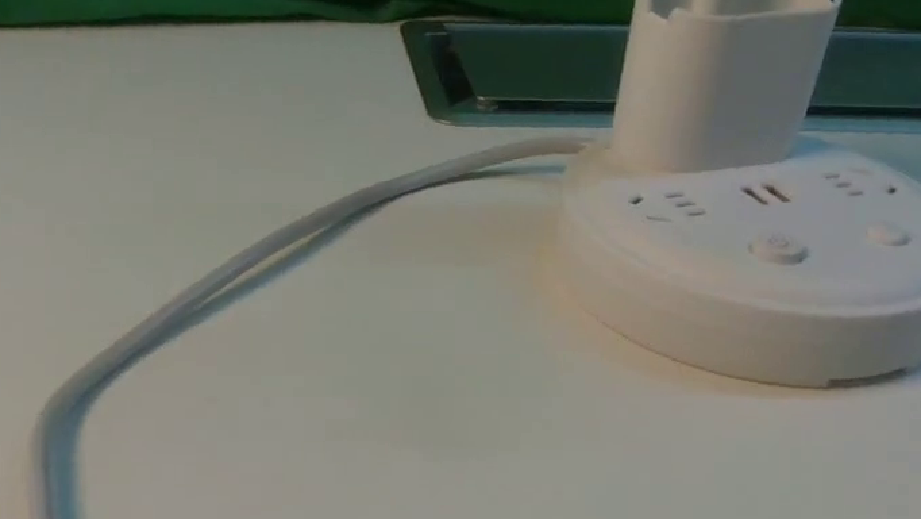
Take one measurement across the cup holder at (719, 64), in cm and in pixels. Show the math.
Real span ≈ 6.6 cm
Edge pixels: (630, 24), (822, 64)
Span in the image = √((822 − 630)² + (64 − 24)²) = 196 px
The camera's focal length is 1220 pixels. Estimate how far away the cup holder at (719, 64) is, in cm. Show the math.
Depth = focal length × real span / span in the image = 1220 × 6.6 / 196 = 41.1 cm
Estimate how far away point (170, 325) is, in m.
0.405
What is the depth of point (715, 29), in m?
0.398
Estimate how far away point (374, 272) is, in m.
0.434
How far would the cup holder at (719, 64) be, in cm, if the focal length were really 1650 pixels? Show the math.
Depth = focal length × real span / span in the image = 1650 × 6.6 / 196 = 55.6 cm
